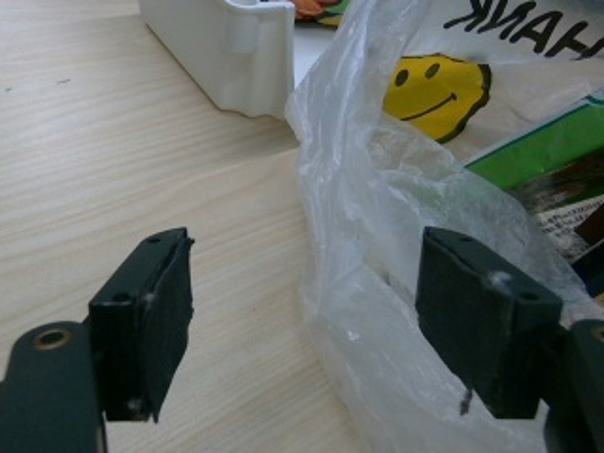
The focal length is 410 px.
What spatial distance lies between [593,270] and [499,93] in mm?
182

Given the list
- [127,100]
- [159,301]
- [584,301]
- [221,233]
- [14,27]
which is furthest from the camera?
[14,27]

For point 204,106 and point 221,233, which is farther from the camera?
point 204,106

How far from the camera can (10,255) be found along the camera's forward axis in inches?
6.98

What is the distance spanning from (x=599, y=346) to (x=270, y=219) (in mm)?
174

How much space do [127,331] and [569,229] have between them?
162 millimetres

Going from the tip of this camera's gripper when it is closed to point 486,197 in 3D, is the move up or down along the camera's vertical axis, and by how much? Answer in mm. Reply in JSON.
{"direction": "up", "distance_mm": 19}

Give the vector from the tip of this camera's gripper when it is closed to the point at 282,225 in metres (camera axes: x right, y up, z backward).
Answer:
(-0.013, 0.008, -0.110)

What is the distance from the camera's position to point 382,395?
161mm

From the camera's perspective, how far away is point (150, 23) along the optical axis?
0.32 m

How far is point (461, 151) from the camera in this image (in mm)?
299

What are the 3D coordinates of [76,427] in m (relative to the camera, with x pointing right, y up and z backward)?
(-0.027, -0.024, -0.047)

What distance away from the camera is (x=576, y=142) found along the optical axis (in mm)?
146

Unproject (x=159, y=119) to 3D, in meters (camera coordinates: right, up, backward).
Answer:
(-0.093, 0.069, -0.260)

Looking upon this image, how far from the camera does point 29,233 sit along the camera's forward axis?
0.19m

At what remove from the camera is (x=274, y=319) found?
18.6 cm

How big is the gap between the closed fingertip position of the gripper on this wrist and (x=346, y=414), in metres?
0.09

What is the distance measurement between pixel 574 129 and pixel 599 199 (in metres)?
0.03

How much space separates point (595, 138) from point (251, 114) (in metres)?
0.19

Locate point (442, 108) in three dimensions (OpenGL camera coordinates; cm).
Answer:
(10.1, 8.5, -30.3)

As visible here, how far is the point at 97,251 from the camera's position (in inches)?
7.41

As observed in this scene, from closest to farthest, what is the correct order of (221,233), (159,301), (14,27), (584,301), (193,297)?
(159,301) → (584,301) → (193,297) → (221,233) → (14,27)

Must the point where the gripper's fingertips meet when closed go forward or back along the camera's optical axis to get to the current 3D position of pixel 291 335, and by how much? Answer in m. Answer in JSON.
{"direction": "forward", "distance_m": 0.069}

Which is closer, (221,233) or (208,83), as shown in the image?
(221,233)

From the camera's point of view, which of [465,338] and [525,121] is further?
[525,121]

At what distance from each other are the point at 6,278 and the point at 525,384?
194mm

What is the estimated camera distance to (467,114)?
30.9cm
